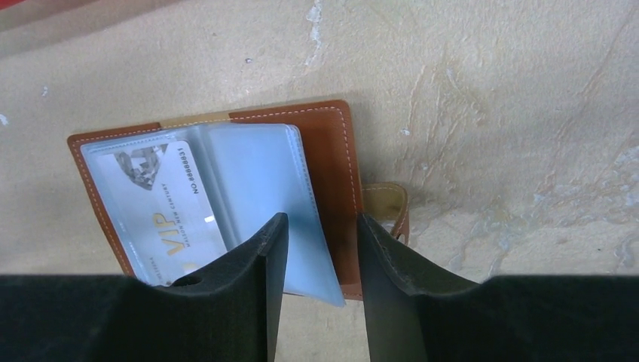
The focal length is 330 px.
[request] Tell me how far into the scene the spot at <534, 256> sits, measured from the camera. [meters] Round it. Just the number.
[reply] 0.16
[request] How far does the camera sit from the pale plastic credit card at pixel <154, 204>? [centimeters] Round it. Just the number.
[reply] 17
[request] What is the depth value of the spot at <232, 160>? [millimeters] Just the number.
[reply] 159
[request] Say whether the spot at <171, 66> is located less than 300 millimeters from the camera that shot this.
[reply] Yes
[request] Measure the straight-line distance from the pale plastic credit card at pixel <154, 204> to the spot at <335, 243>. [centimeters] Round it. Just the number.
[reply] 10
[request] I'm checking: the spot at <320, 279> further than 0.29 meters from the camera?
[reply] No
